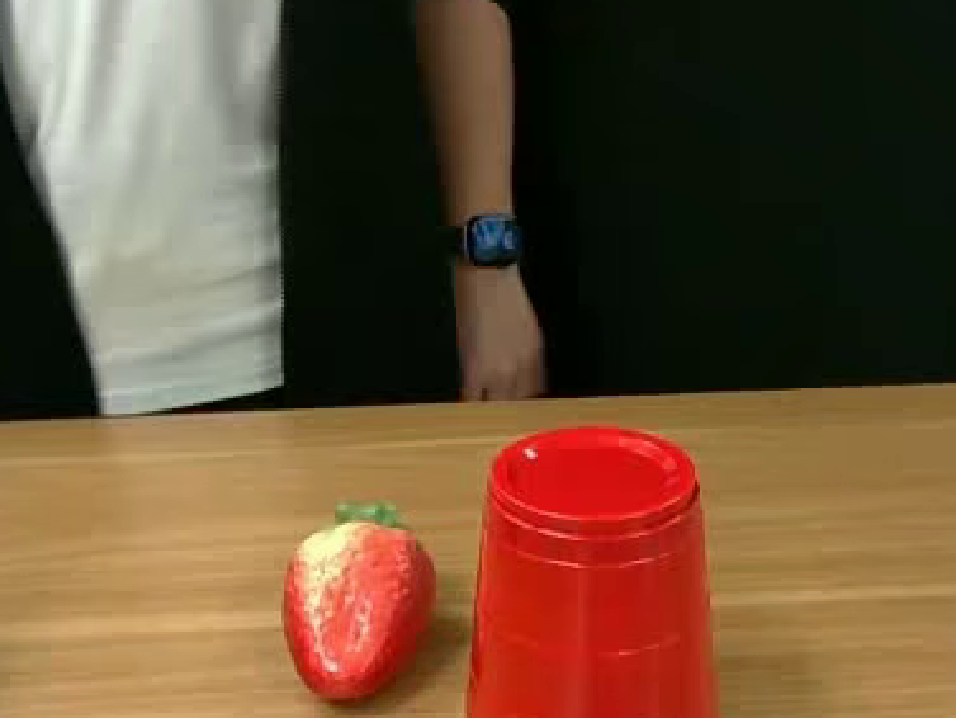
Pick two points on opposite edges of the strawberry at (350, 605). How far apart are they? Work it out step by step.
True span ≈ 5.9 cm
Edge pixels: (285, 605), (434, 605)
Apparent span = 434 - 285 = 149 px
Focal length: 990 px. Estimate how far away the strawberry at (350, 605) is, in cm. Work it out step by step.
Depth = focal length * true span / apparent span = 990 * 5.9 / 149 = 39.2 cm
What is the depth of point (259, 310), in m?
0.666
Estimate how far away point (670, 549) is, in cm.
27.5
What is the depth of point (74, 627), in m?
0.434
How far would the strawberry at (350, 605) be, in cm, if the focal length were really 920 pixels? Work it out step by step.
Depth = focal length * true span / apparent span = 920 * 5.9 / 149 = 36.4 cm
